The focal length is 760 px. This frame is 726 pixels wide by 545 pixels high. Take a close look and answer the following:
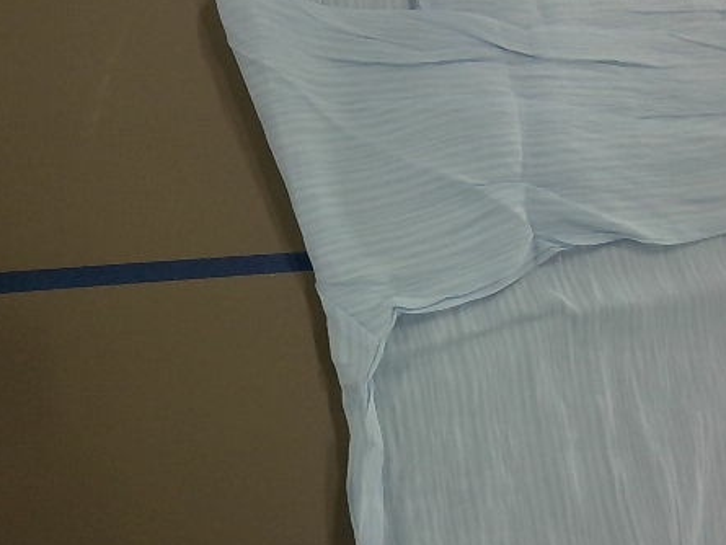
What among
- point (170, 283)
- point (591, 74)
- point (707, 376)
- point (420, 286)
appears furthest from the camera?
point (591, 74)

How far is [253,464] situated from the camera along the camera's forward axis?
33.8 centimetres

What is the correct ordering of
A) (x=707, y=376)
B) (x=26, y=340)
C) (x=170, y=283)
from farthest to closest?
(x=707, y=376), (x=170, y=283), (x=26, y=340)

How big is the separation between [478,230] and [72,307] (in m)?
0.203

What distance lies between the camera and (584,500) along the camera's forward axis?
0.371 metres

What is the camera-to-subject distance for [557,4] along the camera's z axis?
1.490 feet

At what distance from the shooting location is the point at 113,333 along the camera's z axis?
33.8 cm

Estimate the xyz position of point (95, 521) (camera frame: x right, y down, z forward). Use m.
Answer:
(-0.114, 0.106, 0.314)

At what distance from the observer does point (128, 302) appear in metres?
0.343

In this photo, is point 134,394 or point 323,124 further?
point 323,124

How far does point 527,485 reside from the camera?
0.366 meters

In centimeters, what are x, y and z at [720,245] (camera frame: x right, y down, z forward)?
(19.6, -1.5, 43.4)

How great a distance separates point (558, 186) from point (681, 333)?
0.328 ft

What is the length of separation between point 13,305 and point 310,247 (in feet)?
0.457

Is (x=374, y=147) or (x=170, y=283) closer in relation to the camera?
(x=170, y=283)

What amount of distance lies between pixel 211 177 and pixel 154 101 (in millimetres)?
49

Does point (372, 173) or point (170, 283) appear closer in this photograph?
point (170, 283)

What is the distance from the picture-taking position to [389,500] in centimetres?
34.6

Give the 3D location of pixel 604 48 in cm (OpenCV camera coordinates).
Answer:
(13.9, -13.0, 45.2)

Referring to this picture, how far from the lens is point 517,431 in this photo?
1.224 ft

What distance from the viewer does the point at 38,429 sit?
0.318 meters

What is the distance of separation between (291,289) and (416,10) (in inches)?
6.97

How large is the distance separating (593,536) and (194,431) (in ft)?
0.637
